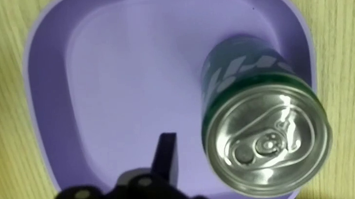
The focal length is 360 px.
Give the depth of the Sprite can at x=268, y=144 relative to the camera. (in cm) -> 14.8
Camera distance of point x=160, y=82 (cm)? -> 25.5
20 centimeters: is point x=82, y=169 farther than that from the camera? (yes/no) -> Yes.
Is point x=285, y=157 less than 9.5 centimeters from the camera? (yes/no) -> No.
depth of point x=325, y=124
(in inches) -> 5.7
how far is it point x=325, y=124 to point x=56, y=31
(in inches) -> 7.0
